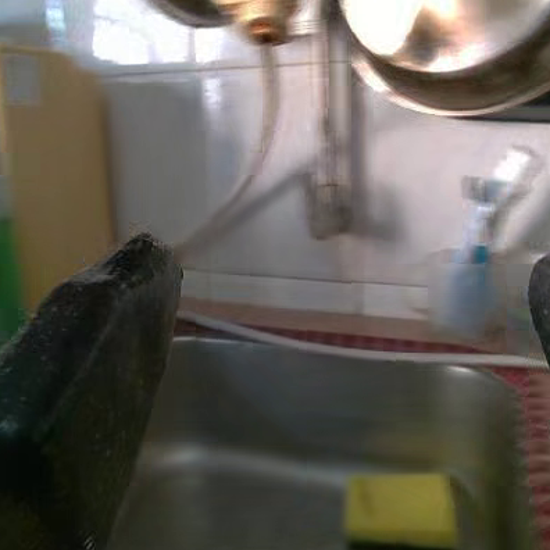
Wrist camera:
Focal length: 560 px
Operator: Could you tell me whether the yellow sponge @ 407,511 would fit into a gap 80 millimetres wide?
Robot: yep
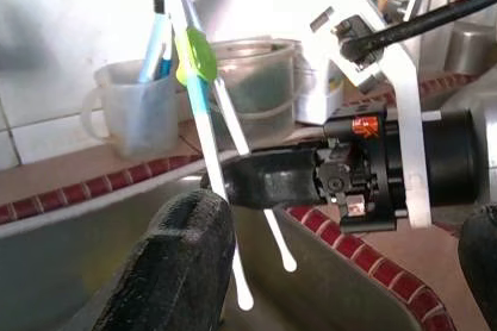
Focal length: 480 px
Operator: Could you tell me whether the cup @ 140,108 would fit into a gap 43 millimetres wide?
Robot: nope
